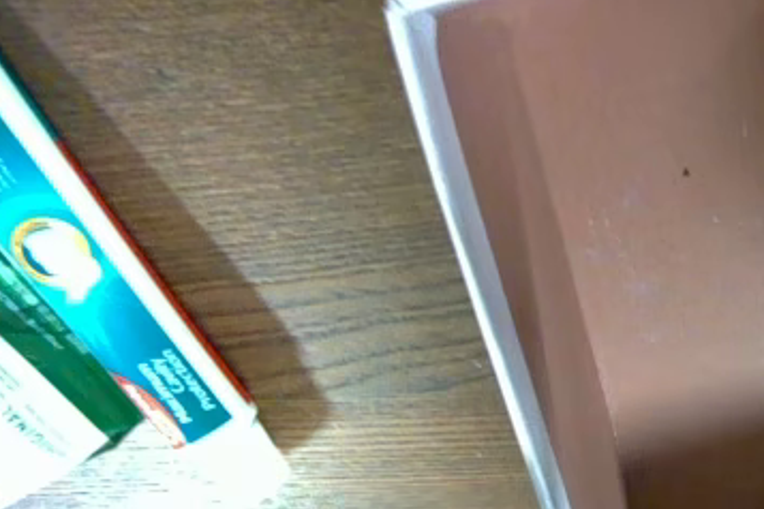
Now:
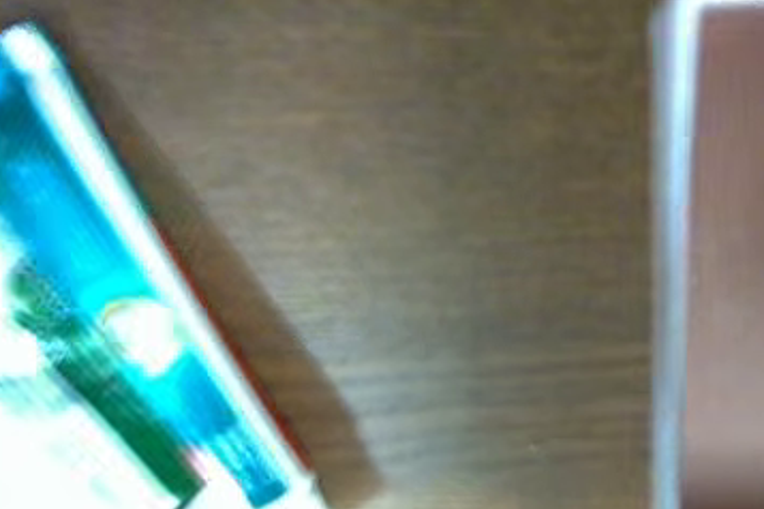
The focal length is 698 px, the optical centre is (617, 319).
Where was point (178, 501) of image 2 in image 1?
[110, 435]
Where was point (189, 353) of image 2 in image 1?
[110, 277]
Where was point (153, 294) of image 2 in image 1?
[65, 212]
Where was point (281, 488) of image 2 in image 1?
[218, 419]
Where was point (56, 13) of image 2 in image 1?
out of view
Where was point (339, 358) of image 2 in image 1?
[272, 279]
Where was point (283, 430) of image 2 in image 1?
[219, 359]
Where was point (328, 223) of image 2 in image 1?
[248, 133]
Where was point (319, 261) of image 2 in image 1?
[243, 176]
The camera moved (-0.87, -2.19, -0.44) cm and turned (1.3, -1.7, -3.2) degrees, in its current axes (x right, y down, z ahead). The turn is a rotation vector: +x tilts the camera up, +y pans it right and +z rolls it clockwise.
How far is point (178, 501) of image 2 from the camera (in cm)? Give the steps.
In image 1: (110, 435)
Lens distortion: small
With the camera's turn undone = (110, 435) rotated by (-1.3, 1.7, 3.2) degrees = (133, 421)
Parallax in y = 421 - 501 = -80 px
Pixels from centre = 421 - 319 = 102 px
Depth = (focal length * move down - pixels from centre * move ahead) / parallax = (698 * (-2.19) - 102 * (-0.44)) / (-80) = (-1528.62 - (-44.88)) / (-80) = -1483.74 / (-80) = 18.5 cm
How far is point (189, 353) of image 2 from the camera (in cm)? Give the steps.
In image 1: (110, 277)
Lens distortion: small
With the camera's turn undone = (110, 277) rotated by (-1.3, 1.7, 3.2) degrees = (144, 267)
Parallax in y = 267 - 353 = -86 px
Pixels from centre = 267 - 319 = -52 px
Depth = (focal length * move down - pixels from centre * move ahead) / parallax = (698 * (-2.19) - (-52) * (-0.44)) / (-86) = (-1528.62 - 22.88) / (-86) = -1551.5 / (-86) = 18.0 cm
